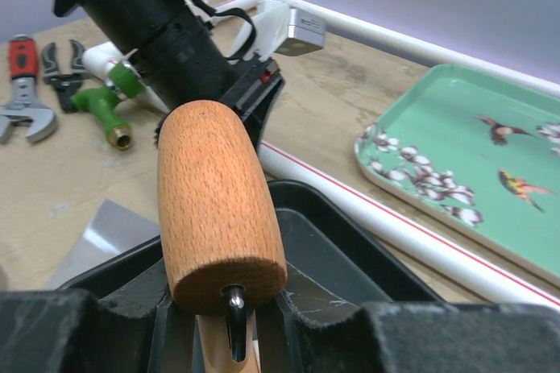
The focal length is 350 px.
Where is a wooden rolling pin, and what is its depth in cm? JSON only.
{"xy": [221, 238], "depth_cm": 7.6}
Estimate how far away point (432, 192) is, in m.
0.339
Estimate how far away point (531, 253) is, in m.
0.295
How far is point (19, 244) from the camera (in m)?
0.281
